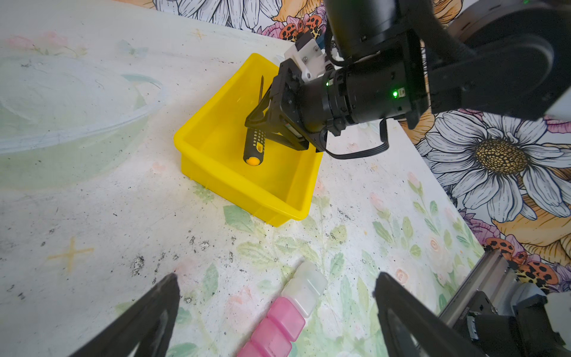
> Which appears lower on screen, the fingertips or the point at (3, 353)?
The point at (3, 353).
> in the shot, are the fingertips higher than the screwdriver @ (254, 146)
No.
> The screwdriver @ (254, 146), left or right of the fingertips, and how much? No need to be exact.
Left by 0.04 m.
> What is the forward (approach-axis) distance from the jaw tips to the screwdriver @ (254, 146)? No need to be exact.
0.20 m.
